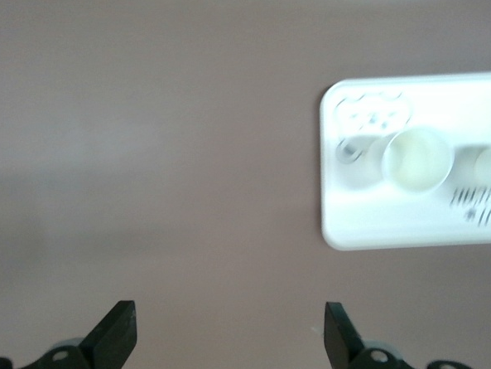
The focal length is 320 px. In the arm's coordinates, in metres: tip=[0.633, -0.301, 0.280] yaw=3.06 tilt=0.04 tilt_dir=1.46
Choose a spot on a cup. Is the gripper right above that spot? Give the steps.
Cup: pixel (411, 158)
Spot straight below the gripper: (243, 215)
Gap right in the picture ≈ 0.229 m
Gap up in the picture ≈ 0.075 m
Picture right, in the arm's axes = (cos(yaw), sin(yaw)) = (cos(3.06), sin(3.06)) = (-0.997, 0.082)
Picture up, in the arm's axes = (-sin(yaw), cos(yaw)) = (-0.082, -0.997)
Move = gap right * picture right + gap up * picture up = 0.229 * (-0.997, 0.082) + 0.075 * (-0.082, -0.997) = (-0.234, -0.056) m
New position = tip + move = (0.633, -0.301) + (-0.234, -0.056) = (0.399, -0.357) m
Length of the move = sqrt((-0.234)^2 + (-0.056)^2) = 0.241 m
Lined up (within 0.02 m)? 0.241 >= 0.02, so no
